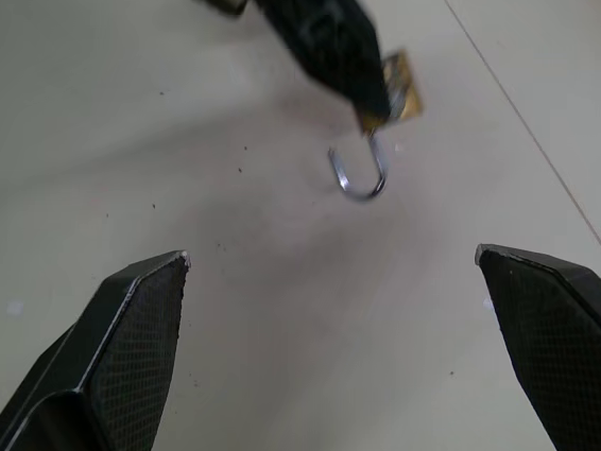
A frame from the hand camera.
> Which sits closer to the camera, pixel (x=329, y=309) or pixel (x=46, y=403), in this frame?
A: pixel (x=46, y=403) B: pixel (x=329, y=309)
A: pixel (x=46, y=403)
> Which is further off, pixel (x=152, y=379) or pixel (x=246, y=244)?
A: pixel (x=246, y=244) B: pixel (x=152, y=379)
A: pixel (x=246, y=244)
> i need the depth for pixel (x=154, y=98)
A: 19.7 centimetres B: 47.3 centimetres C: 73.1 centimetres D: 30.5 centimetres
A: 19.7 centimetres
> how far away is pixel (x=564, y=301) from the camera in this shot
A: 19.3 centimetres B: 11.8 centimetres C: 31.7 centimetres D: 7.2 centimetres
D: 7.2 centimetres
